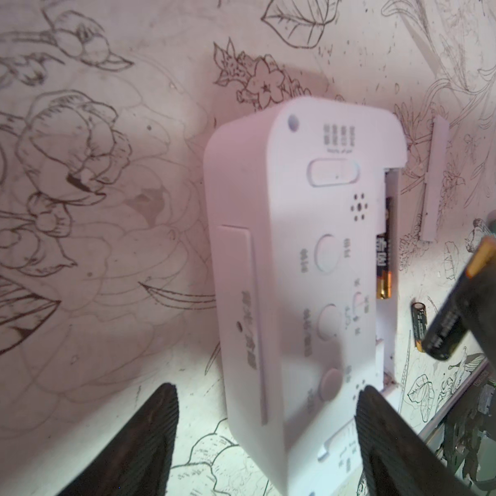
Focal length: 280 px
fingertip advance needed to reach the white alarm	1.9 cm
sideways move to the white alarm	0.7 cm to the right
